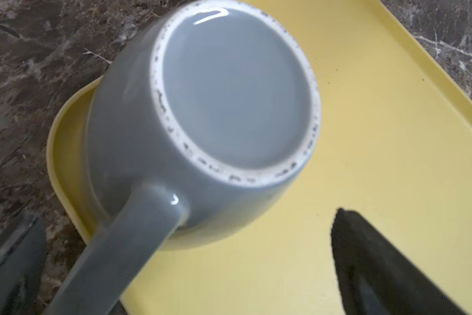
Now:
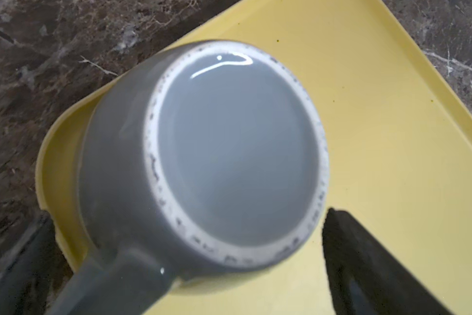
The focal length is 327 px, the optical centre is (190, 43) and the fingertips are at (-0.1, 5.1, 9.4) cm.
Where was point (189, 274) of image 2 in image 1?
[197, 201]
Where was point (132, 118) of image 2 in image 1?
[138, 64]
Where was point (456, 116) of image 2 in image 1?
[447, 93]
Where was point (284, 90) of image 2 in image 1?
[275, 39]
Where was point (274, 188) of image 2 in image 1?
[270, 120]
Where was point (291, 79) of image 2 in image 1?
[281, 30]
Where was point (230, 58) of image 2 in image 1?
[225, 10]
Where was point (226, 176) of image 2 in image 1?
[225, 112]
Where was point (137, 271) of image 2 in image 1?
[150, 203]
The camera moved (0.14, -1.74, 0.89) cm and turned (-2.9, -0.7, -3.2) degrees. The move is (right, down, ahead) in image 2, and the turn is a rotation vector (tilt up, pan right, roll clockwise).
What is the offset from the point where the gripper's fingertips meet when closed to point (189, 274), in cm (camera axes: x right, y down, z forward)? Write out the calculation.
Match in image 1: (197, 201)
Lens distortion: small
Corrected for the turn = (197, 201) rotated by (2.9, 0.7, 3.2) degrees = (193, 181)
Shift in y = 181 - 274 = -93 px
Pixels from centre = 181 - 43 = 138 px
Depth = (focal length * move down - pixels from centre * move ahead) / shift = (327 * (-1.74) - 138 * 0.89) / (-93) = (-568.98 - 122.82) / (-93) = -691.8 / (-93) = 7.4 cm
Right of the camera ≈ 0.0 cm
Down from the camera ≈ 4.9 cm
Offset = (right, down, depth) - fingertips = (0.0, 4.9, 7.4) - (-0.1, 5.1, 9.4) = (0.1, -0.2, -2.0) cm
Would closing now pinch that exact spot? maybe
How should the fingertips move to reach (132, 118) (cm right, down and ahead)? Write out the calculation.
Match in image 1: (138, 64)
Lens distortion: small
Corrected for the turn = (138, 64) rotated by (2.9, 0.7, 3.2) degrees = (142, 45)
Shift in y = 45 - 118 = -73 px
Pixels from centre = 45 - 43 = 2 px
Depth = (focal length * move down - pixels from centre * move ahead) / shift = (327 * (-1.74) - 2 * 0.89) / (-73) = (-568.98 - 1.78) / (-73) = -570.76 / (-73) = 7.8 cm
Right of the camera = (x - centre x) * depth / focal length = (132 - 190) * 7.8 / 327 = -1.4 cm
Down from the camera = (y - centre y) * depth / focal length = (118 - 43) * 7.8 / 327 = 1.8 cm
Offset = (right, down, depth) - fingertips = (-1.4, 1.8, 7.8) - (-0.1, 5.1, 9.4) = (-1.3, -3.3, -1.6) cm
Would closing now pinch that exact spot? no
